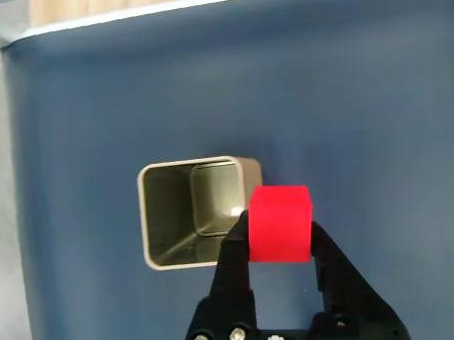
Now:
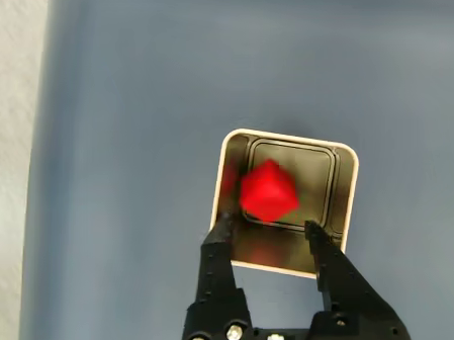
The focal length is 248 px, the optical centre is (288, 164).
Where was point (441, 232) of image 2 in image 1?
[355, 205]
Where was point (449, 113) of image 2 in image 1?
[336, 109]
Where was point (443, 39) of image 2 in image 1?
[315, 53]
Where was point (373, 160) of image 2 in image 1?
[287, 160]
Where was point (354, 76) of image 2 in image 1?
[255, 97]
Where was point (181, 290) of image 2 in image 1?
[154, 310]
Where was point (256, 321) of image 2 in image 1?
hidden
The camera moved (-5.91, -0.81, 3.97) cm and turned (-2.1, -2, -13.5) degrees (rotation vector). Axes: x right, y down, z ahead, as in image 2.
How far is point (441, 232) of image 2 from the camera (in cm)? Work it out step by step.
Same point in image 1: (355, 205)
Lens distortion: small
Corrected for the turn = (355, 205) rotated by (2.1, 2, 13.5) degrees = (353, 212)
Parallax in x = 353 - 441 = -88 px
Pixels from centre = 353 - 288 = 65 px
Depth = (focal length * move right - pixels from centre * move ahead) / parallax = (248 * (-5.91) - 65 * 3.97) / (-88) = (-1465.68 - 258.05) / (-88) = -1723.73 / (-88) = 19.6 cm
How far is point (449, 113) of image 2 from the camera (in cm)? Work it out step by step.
Same point in image 1: (336, 109)
Lens distortion: small
Corrected for the turn = (336, 109) rotated by (2.1, 2, 13.5) degrees = (358, 113)
Parallax in x = 358 - 449 = -91 px
Pixels from centre = 358 - 288 = 70 px
Depth = (focal length * move right - pixels from centre * move ahead) / parallax = (248 * (-5.91) - 70 * 3.97) / (-91) = (-1465.68 - 277.9) / (-91) = -1743.58 / (-91) = 19.2 cm
